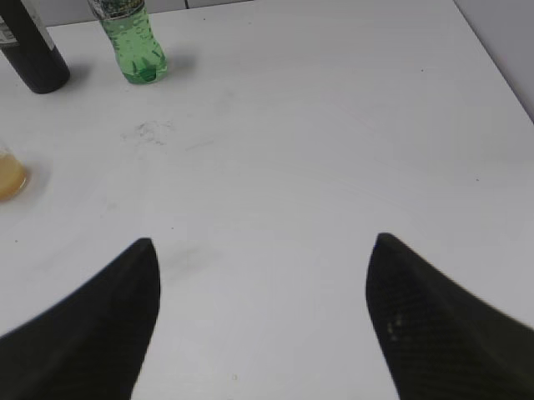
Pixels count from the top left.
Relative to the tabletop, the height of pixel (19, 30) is 3.5 inches.
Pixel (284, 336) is 0.0 inches above the tabletop.
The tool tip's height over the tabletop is 8.8 inches.
